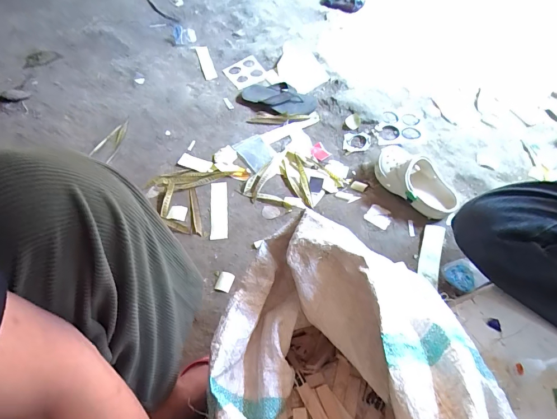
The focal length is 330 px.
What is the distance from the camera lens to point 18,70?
1.187 meters

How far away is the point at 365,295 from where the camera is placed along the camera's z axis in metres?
0.432

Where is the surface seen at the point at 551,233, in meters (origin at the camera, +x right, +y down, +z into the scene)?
(0.411, 0.037, 0.496)

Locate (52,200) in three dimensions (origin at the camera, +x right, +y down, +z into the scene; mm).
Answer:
(-164, -6, 239)

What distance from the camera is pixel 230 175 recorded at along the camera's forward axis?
0.949 metres

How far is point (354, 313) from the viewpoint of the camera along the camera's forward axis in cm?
43.5

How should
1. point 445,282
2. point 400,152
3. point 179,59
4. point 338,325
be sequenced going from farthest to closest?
point 179,59 > point 400,152 > point 445,282 > point 338,325

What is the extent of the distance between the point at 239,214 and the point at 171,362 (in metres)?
0.462

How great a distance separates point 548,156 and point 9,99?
166.7cm

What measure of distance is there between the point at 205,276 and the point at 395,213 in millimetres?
486

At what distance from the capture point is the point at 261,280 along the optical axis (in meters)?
0.522

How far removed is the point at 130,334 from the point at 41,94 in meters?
1.169

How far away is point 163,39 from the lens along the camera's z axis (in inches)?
50.81

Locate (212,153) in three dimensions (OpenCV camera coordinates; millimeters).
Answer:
(-206, -173, 1022)

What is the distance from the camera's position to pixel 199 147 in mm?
1020

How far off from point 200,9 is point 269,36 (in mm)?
284

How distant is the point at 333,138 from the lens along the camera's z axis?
1.015 metres

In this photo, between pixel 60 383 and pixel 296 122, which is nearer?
pixel 60 383

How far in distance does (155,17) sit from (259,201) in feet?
3.628

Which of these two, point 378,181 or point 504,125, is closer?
point 378,181

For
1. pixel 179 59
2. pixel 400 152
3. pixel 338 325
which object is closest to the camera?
pixel 338 325

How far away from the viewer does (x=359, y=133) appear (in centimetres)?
100.5

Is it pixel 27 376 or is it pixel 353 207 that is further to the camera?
pixel 353 207
